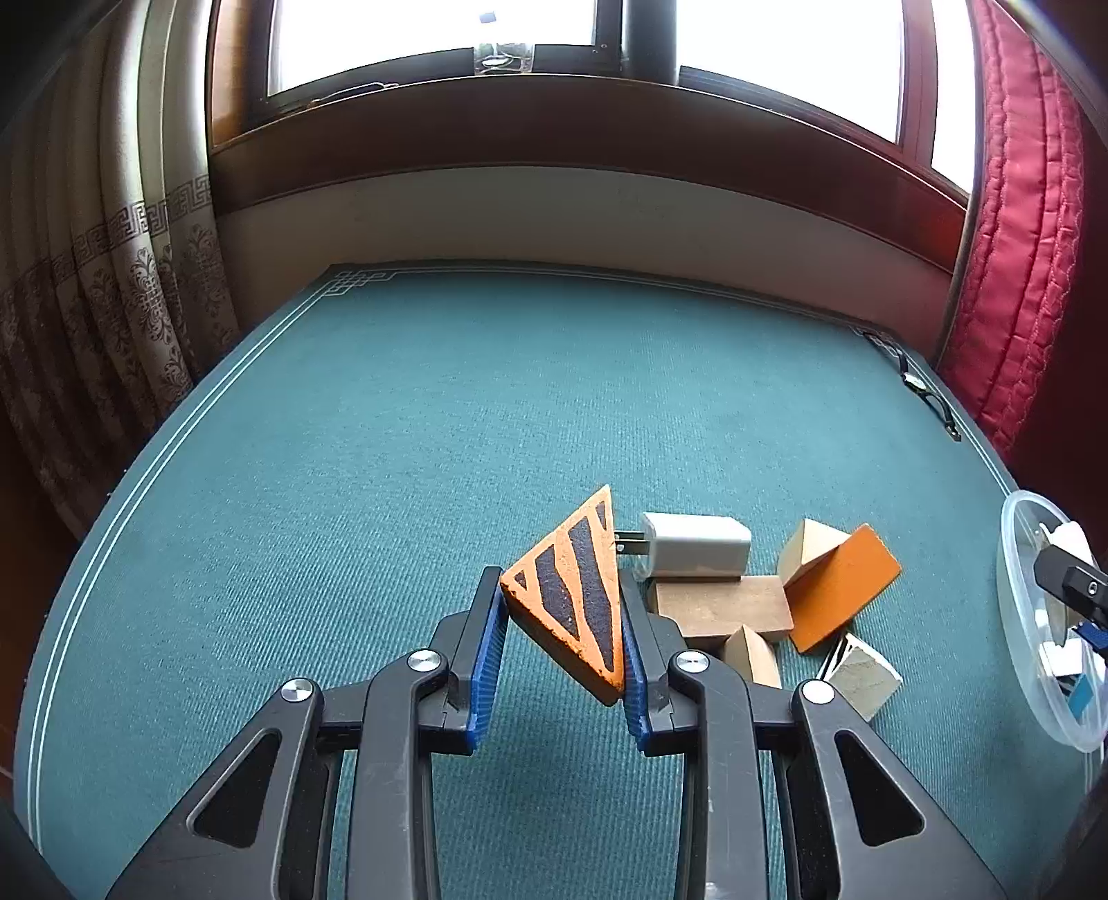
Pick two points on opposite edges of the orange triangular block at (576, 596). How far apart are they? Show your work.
Actual size ≈ 2.7 cm
Opposite edges: (507, 602), (618, 594)
Size in pixels = √((618 − 507)² + (602 − 594)²) = 111 px
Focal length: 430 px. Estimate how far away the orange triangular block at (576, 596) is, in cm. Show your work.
Distance from the camera = focal length × actual size ÷ size in pixels = 430 × 2.7 ÷ 111 = 10.5 cm
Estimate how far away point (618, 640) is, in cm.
9.4
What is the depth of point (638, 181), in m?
0.382
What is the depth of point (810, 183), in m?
0.348
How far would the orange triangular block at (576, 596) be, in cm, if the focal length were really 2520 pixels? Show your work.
Distance from the camera = focal length × actual size ÷ size in pixels = 2520 × 2.7 ÷ 111 = 61.3 cm
